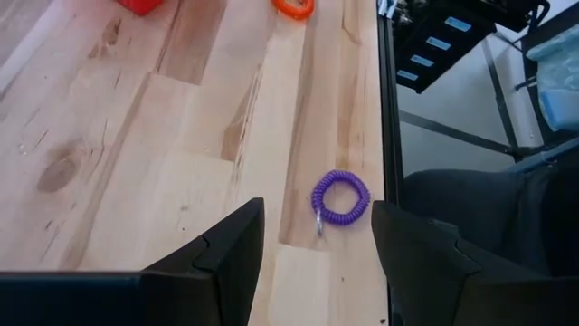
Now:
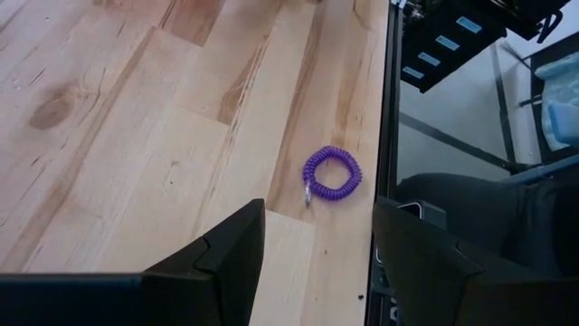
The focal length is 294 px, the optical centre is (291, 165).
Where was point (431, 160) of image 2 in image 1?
[433, 154]
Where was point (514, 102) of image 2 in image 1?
[509, 86]
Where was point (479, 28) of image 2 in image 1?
[469, 26]
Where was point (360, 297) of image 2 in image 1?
[382, 321]
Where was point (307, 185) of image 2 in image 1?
[317, 213]
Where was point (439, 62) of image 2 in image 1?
[432, 62]
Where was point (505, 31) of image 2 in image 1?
[494, 26]
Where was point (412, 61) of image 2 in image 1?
[405, 64]
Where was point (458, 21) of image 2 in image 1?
[446, 21]
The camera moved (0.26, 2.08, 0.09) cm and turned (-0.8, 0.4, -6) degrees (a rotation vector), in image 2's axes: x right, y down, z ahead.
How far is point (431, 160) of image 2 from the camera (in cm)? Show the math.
In image 1: (433, 154)
Lens distortion: small
Corrected for the turn = (433, 154) rotated by (0.8, -0.4, 6) degrees = (431, 165)
Shift in y = 165 - 160 = 5 px, too small to triangulate
Depth ~ 150.5 cm
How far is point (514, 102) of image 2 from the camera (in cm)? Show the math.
In image 1: (509, 86)
Lens distortion: small
Corrected for the turn = (509, 86) rotated by (0.8, -0.4, 6) degrees = (514, 105)
Shift in y = 105 - 102 = 3 px, too small to triangulate
Depth ~ 201.7 cm
